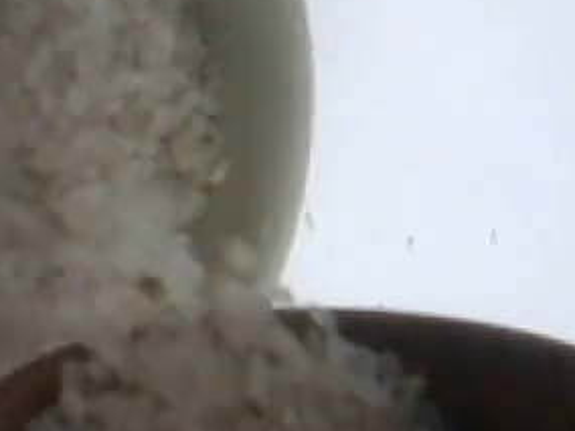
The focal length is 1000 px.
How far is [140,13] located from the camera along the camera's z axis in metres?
0.152

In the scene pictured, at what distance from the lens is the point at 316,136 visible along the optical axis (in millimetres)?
246

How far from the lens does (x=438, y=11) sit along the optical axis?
0.270 m

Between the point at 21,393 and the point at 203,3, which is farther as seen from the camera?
the point at 203,3

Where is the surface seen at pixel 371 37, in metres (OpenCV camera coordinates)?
(0.021, -0.045, 0.254)

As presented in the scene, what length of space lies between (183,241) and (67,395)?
0.197ft

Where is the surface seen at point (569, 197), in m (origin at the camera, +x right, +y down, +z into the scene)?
(0.096, -0.006, 0.339)

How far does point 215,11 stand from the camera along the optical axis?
161mm

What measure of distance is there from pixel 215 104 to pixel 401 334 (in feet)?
0.184

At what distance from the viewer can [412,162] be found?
0.900 feet

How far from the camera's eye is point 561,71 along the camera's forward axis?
1.045 feet

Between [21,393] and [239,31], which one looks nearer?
[21,393]

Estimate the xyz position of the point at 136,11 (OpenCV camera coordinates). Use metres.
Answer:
(-0.022, -0.030, 0.151)

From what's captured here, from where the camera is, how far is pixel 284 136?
0.166 meters

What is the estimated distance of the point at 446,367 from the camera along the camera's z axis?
12.8 cm

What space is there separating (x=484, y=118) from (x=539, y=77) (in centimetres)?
3.0

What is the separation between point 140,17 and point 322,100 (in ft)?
0.323

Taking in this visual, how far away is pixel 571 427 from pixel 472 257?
190 mm

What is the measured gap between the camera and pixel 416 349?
5.09 inches
